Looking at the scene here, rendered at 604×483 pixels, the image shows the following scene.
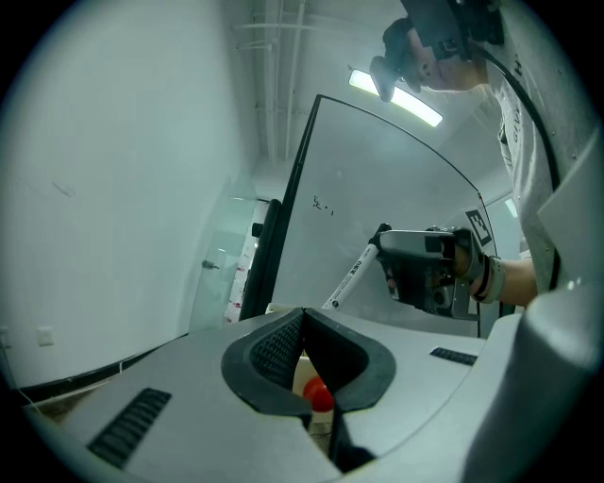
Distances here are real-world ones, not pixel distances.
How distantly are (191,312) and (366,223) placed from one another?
2.141 meters

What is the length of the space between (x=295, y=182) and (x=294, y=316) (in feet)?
0.826

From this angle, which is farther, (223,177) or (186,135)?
(223,177)

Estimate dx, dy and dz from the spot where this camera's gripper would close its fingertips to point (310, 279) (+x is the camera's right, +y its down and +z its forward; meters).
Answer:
(0.006, 0.011, 0.118)

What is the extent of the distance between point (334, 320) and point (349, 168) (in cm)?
34.5

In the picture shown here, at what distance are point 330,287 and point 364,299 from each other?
71 millimetres

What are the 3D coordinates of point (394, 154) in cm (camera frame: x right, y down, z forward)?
(31.9, -30.2, 40.1)

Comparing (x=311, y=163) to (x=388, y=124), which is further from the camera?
(x=388, y=124)

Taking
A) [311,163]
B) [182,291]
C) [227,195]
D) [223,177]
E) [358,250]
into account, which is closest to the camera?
[358,250]

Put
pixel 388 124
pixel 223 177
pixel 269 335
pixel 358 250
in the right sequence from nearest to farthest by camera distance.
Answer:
pixel 269 335
pixel 358 250
pixel 388 124
pixel 223 177

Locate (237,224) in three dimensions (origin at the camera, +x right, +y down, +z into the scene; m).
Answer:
(-1.117, -0.287, 2.317)

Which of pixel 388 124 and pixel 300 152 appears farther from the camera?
pixel 388 124

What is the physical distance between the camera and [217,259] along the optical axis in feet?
6.088

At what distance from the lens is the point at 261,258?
21.3 centimetres

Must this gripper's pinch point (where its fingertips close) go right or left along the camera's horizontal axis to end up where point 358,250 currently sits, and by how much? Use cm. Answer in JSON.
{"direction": "right", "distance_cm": 9.8}

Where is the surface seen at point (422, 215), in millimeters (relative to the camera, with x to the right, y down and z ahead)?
(346, -73, 337)

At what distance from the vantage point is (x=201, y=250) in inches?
61.93

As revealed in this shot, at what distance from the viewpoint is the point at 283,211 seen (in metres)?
0.252

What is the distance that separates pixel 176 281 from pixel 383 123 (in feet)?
6.859

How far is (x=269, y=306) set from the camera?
0.650 ft

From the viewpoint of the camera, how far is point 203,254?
5.325ft

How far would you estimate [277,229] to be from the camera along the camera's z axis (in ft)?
0.788

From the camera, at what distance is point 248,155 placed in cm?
231.6

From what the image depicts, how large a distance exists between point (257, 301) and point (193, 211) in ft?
5.464

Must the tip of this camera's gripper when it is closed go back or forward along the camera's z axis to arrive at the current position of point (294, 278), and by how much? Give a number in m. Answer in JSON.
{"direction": "forward", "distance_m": 0.114}

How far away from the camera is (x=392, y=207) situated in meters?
0.315

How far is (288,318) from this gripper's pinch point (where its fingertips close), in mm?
27
